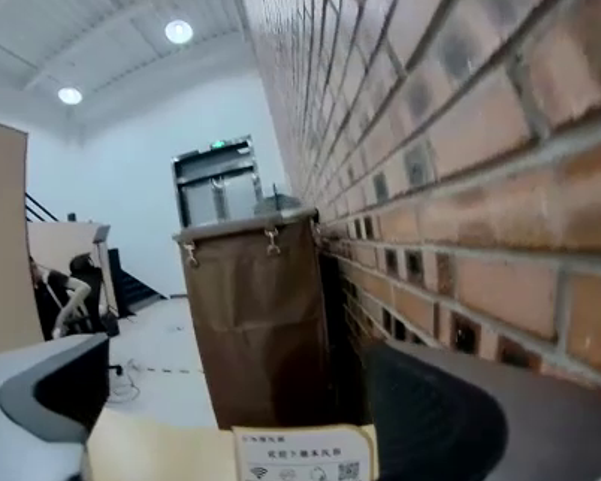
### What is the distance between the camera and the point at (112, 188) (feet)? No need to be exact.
It's about 12 feet away.

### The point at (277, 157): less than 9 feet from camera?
No.

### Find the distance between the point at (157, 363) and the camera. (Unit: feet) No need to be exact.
5 feet.

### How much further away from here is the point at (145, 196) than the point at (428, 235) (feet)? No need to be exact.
12 feet.

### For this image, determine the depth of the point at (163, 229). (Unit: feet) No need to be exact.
13 feet.

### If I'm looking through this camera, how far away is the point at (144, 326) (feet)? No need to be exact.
Close to 9 feet.

